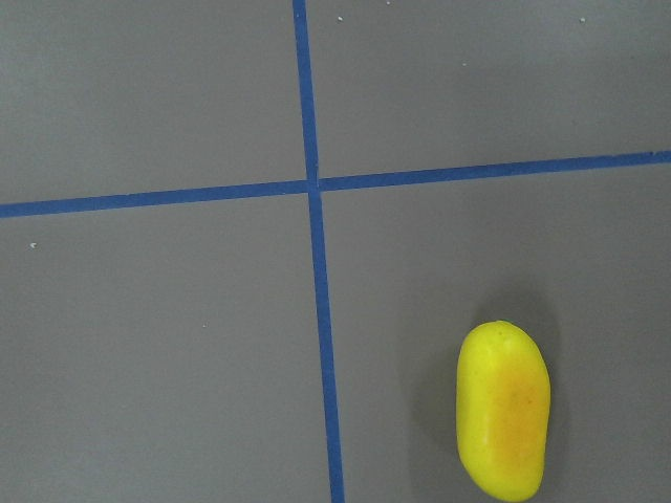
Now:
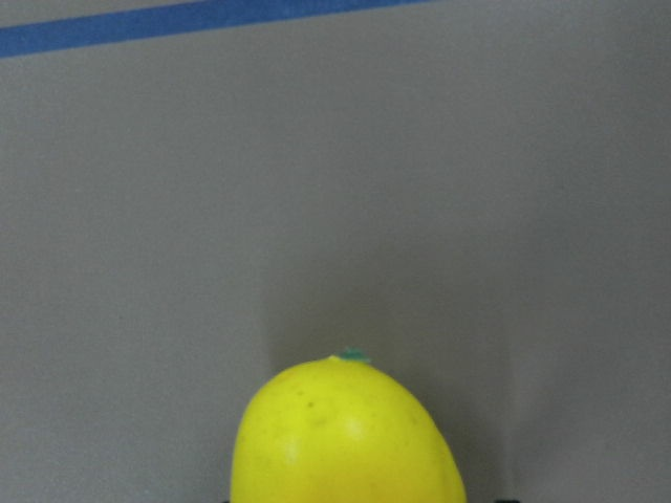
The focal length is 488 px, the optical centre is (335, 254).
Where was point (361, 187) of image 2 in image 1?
[397, 215]
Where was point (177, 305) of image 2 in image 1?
[293, 274]
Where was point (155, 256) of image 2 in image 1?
[282, 246]
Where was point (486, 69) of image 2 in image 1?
[466, 155]
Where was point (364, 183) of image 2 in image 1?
[398, 213]
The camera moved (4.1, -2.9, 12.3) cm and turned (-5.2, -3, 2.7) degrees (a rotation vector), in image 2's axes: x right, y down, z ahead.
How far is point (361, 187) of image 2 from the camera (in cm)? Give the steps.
Same point in image 1: (397, 215)
Lens distortion: small
Without the rotation = (397, 215) rotated by (5.2, 3, -2.7) degrees = (421, 166)
Shift in x = 421 - 361 = 60 px
Pixels from centre = 421 - 335 = 86 px
Depth = (focal length * move right - pixels from centre * move ahead) / shift = (488 * 4.1 - 86 * 12.3) / 60 = (2000.8 - 1057.8) / 60 = 943 / 60 = 15.7 cm
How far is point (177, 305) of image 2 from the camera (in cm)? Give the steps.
Same point in image 1: (293, 274)
Lens distortion: small
Without the rotation = (293, 274) rotated by (5.2, 3, -2.7) degrees = (319, 231)
Shift in x = 319 - 177 = 142 px
Pixels from centre = 319 - 335 = -16 px
Depth = (focal length * move right - pixels from centre * move ahead) / shift = (488 * 4.1 - (-16) * 12.3) / 142 = (2000.8 - (-196.8)) / 142 = 2197.6 / 142 = 15.5 cm
